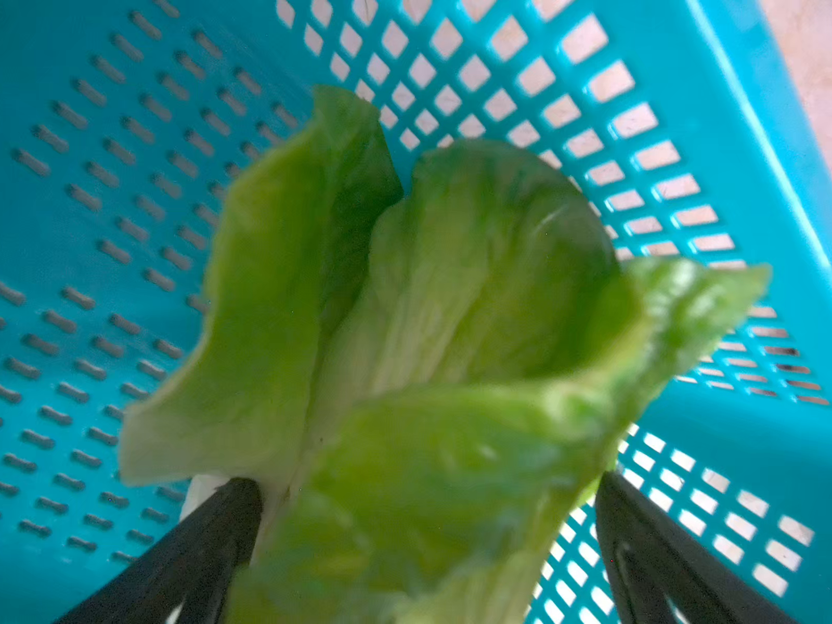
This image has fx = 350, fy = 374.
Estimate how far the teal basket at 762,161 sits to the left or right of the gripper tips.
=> 0.075 m to the right.
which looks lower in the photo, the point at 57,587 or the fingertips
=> The point at 57,587.
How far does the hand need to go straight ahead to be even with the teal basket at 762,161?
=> Approximately 0.018 m.
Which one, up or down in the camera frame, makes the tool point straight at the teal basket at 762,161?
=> Up.
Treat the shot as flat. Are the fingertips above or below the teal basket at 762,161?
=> Below.
